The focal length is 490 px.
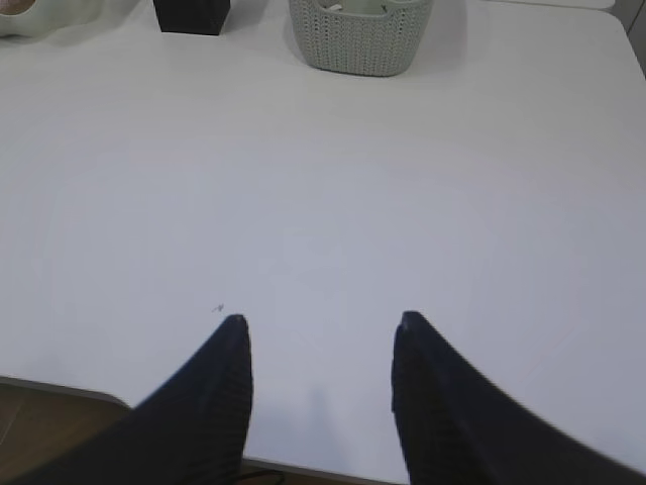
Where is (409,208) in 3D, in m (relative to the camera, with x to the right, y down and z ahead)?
(0.073, -0.013, 0.426)

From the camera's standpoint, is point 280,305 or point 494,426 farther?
point 280,305

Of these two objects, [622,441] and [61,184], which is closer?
[622,441]

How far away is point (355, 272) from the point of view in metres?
0.39

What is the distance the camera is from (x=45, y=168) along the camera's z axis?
453 millimetres

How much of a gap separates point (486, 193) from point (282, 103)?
22.4 centimetres

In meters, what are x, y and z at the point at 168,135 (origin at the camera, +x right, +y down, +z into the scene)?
(-0.152, -0.085, 0.482)

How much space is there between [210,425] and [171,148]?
42.4cm

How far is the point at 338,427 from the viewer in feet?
1.03

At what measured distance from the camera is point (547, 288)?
377 mm

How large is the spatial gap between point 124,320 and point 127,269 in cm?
4.5

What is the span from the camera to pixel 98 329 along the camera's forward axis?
35.4 centimetres

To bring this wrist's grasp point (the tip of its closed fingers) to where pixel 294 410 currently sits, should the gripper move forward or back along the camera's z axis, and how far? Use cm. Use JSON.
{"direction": "forward", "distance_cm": 19.9}

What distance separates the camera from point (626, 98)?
0.52 metres

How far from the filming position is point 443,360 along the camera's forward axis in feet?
0.30

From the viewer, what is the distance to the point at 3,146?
1.546 ft

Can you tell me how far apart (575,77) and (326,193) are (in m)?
0.32

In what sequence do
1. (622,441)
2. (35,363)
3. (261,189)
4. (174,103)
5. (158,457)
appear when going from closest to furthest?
1. (158,457)
2. (622,441)
3. (35,363)
4. (261,189)
5. (174,103)

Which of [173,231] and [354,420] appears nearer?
[354,420]

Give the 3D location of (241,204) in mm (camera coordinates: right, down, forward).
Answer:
(-72, -16, 428)

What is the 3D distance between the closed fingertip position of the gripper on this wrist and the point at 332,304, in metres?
0.25

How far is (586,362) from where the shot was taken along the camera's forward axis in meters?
0.34

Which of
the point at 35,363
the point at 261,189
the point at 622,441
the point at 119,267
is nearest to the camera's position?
the point at 622,441

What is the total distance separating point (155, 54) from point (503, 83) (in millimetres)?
389

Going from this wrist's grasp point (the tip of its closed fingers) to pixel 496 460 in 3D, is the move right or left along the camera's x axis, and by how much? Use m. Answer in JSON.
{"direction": "right", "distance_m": 0.023}

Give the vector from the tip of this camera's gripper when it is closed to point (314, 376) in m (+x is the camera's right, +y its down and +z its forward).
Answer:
(-0.006, 0.077, 0.213)

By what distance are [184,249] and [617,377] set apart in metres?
0.33
